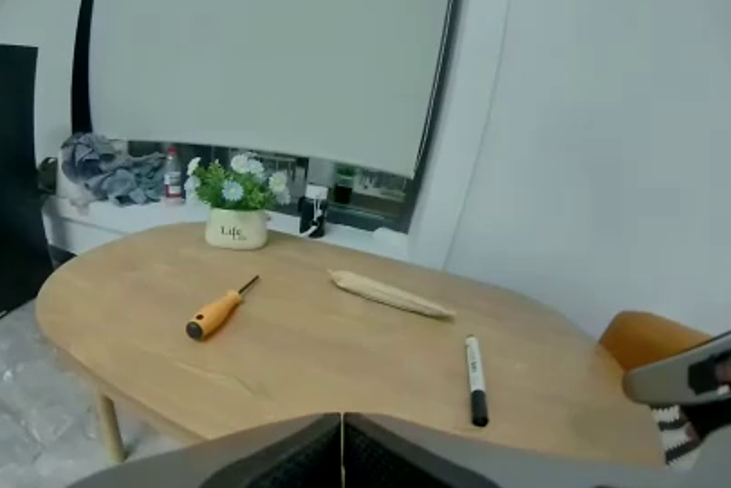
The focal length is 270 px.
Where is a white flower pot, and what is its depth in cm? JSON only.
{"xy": [231, 230], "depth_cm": 49.9}
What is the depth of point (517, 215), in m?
0.617
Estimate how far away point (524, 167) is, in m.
0.569
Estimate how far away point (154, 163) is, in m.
1.027
